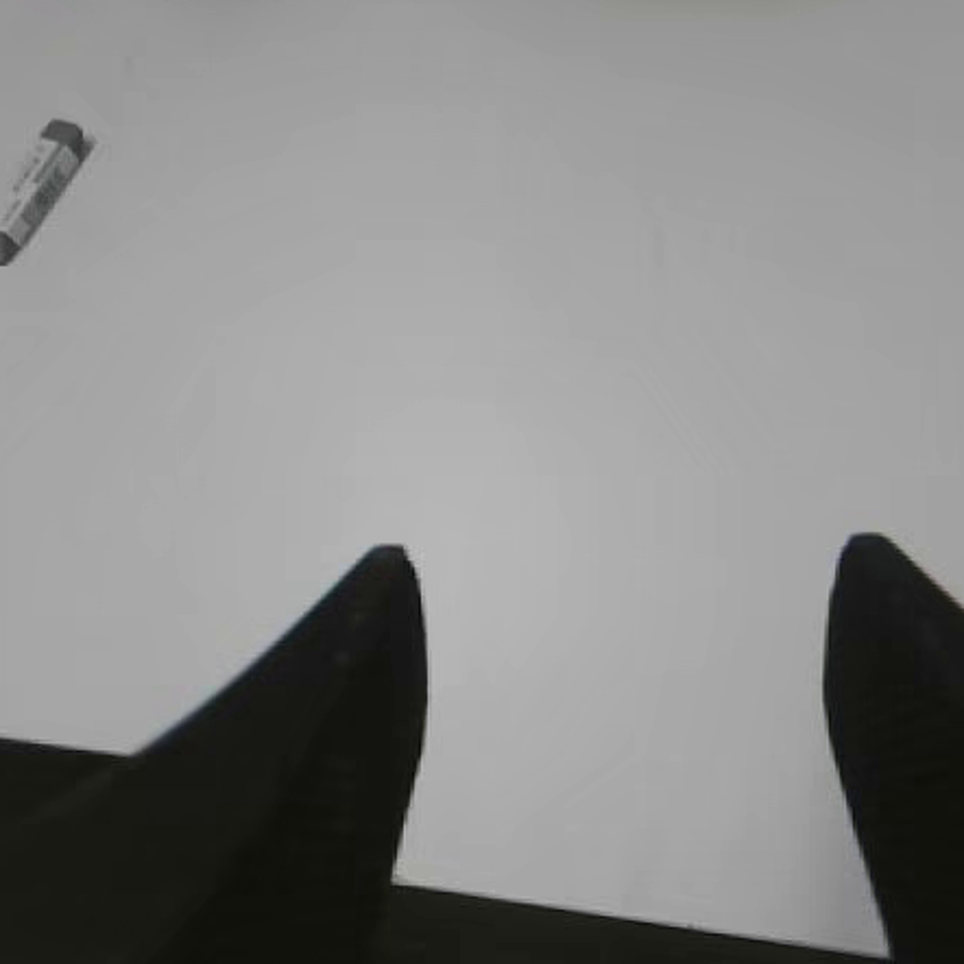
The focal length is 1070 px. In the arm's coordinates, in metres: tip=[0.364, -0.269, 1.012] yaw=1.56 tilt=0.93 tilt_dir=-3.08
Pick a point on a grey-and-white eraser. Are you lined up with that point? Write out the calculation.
Grey-and-white eraser: pixel (7, 223)
Spot straight below the gripper: (682, 850)
Gap right in the image ≈ -0.253 m
Gap up in the image ≈ 0.228 m
Image right, in the arm's axes = (cos(yaw), sin(yaw)) = (cos(1.56), sin(1.56)) = (0.011, 1.000)
Image up, in the arm's axes = (-sin(yaw), cos(yaw)) = (-1.000, 0.011)
Move = gap right * image right + gap up * image up = -0.253 * (0.011, 1.000) + 0.228 * (-1.000, 0.011) = (-0.231, -0.250) m
New position = tip + move = (0.364, -0.269) + (-0.231, -0.250) = (0.133, -0.519) m
Distance to move = sqrt((-0.231)^2 + (-0.250)^2) = 0.340 m
Lined up (within 0.02 m)? 0.340 >= 0.02, so no
